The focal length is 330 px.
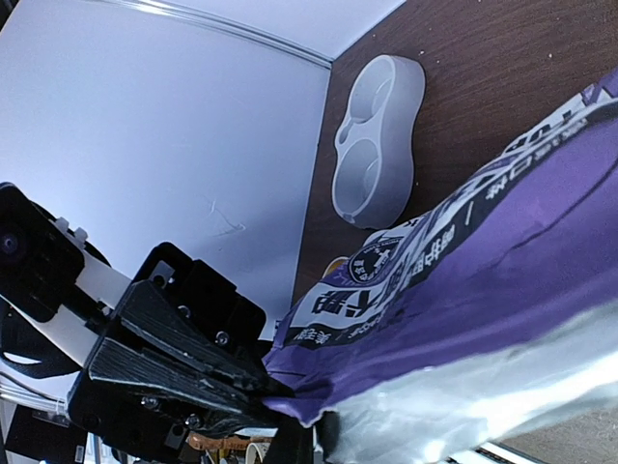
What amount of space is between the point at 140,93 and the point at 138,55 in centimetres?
10.9

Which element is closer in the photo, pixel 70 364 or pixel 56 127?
pixel 70 364

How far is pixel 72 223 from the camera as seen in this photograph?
585 mm

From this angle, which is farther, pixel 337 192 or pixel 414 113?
pixel 337 192

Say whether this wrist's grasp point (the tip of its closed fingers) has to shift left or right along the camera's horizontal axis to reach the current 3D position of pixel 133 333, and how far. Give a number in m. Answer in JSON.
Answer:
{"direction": "left", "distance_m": 0.074}

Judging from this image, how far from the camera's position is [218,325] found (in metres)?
0.156

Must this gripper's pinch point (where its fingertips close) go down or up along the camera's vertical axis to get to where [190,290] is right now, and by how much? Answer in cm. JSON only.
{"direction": "up", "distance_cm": 2.4}

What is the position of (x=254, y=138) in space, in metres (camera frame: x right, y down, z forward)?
(-0.147, -0.223, 0.779)

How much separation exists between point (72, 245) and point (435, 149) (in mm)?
430

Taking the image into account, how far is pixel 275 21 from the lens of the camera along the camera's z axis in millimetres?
723

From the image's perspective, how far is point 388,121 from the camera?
1.518ft

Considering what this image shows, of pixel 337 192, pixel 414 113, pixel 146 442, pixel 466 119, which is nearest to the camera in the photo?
pixel 146 442

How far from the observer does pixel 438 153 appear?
1.366ft

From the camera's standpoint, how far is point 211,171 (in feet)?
2.398

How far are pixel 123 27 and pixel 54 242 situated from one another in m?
0.840

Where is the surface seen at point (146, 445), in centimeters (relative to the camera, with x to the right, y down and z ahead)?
(-7.6, 9.7, 11.2)

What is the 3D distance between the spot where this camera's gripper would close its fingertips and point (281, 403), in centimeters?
2.2

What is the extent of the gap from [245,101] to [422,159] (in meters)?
0.514

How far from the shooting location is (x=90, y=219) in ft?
1.982

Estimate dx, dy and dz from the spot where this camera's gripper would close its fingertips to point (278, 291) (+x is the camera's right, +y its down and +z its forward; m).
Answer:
(-0.088, 0.096, 0.696)

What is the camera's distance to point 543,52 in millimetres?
271

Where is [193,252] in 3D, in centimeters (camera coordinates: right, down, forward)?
(-27.1, 5.2, 70.5)

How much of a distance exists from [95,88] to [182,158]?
29.1 cm

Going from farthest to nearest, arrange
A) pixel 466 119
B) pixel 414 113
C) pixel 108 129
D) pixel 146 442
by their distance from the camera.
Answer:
pixel 108 129, pixel 414 113, pixel 466 119, pixel 146 442

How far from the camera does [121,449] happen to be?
10.3 centimetres

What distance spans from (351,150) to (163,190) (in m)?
0.428

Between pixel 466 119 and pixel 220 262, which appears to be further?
pixel 220 262
